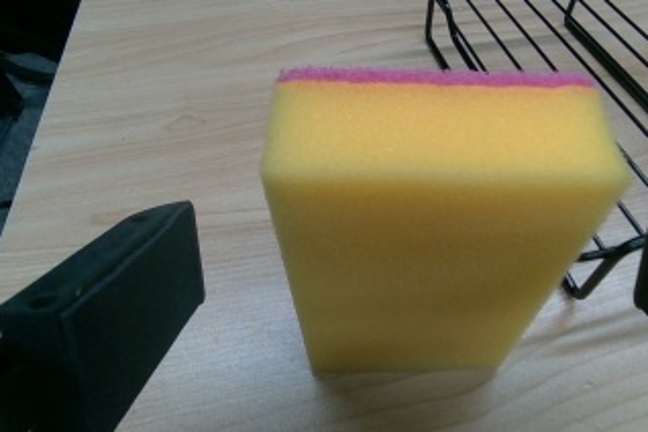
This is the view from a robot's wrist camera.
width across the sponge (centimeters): 6.7
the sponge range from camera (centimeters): 8.2
